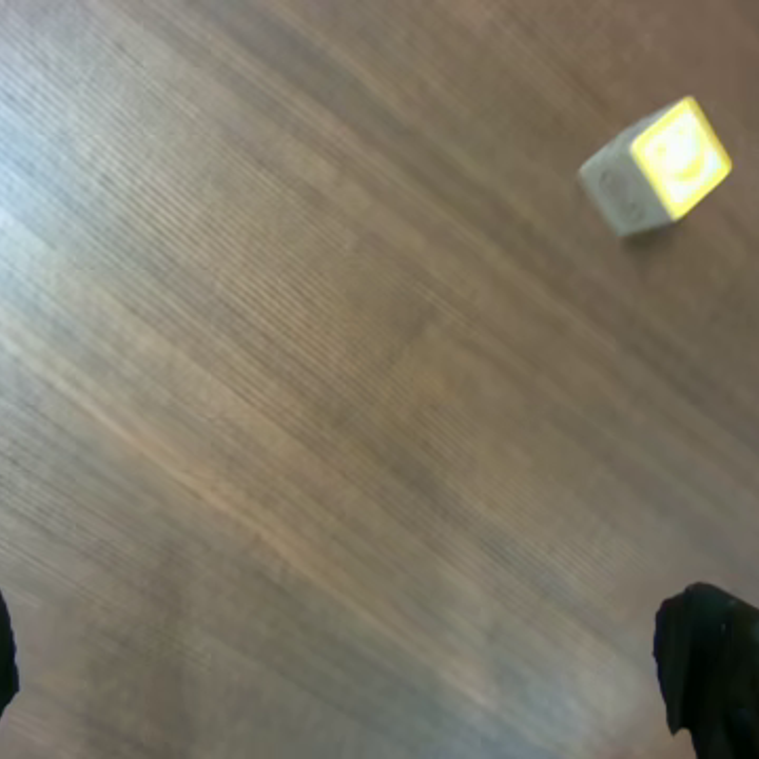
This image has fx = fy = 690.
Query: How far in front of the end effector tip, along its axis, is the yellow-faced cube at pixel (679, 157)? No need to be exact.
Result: 16 centimeters
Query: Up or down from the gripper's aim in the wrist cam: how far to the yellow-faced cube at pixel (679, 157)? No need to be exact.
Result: 4 centimeters up
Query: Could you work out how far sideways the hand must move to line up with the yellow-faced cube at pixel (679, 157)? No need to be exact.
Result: 11 centimeters right
